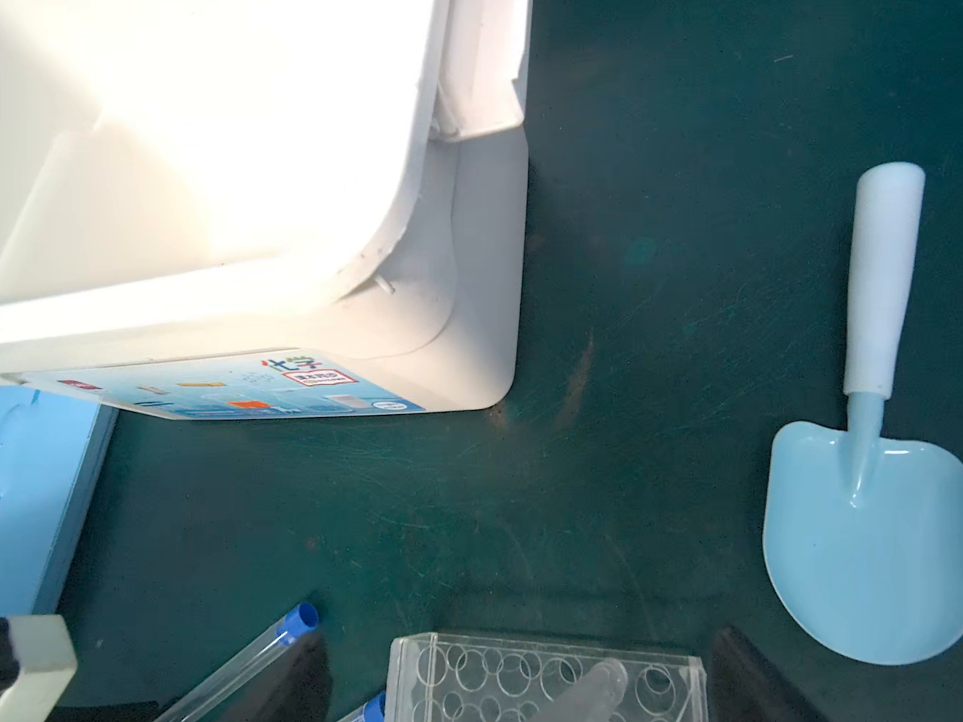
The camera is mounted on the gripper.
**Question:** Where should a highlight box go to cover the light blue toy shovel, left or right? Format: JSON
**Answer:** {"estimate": "right"}

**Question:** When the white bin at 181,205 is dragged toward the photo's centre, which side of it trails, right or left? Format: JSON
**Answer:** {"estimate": "left"}

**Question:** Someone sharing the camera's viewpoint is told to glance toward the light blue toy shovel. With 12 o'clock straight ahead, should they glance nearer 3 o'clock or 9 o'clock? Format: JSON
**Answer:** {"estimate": "3 o'clock"}

